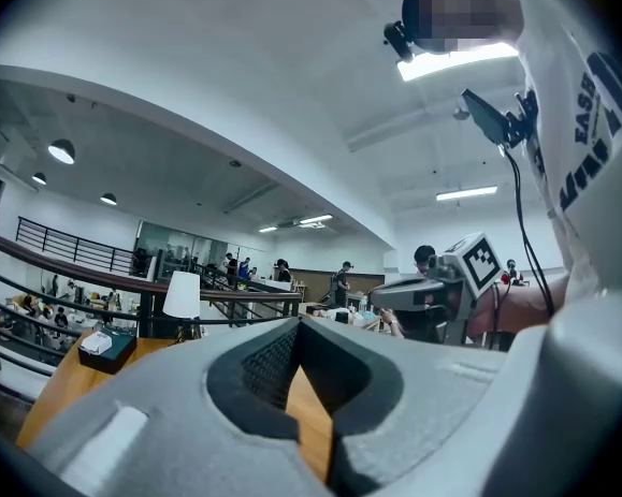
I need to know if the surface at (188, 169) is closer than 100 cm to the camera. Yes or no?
No
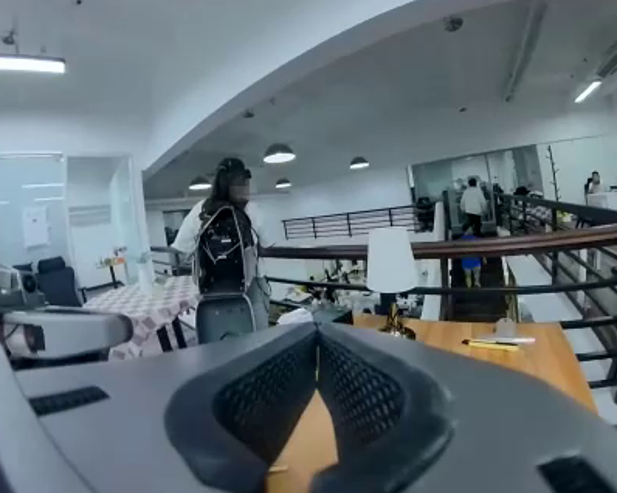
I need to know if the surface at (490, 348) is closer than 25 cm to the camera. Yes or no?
No
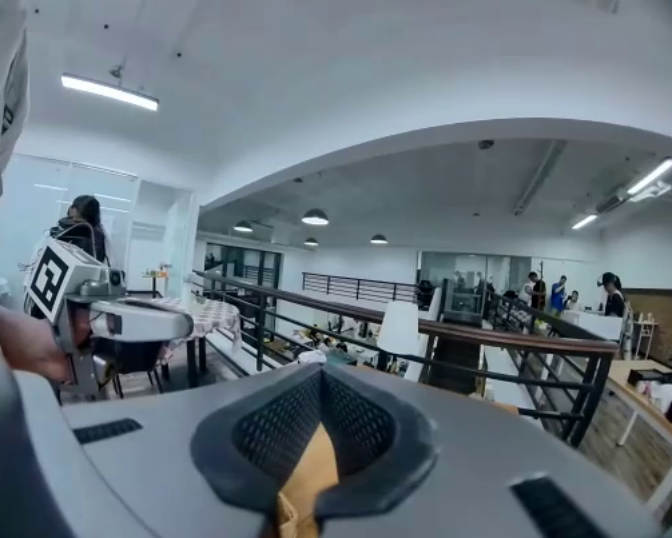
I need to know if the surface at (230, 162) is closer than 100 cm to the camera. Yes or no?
No
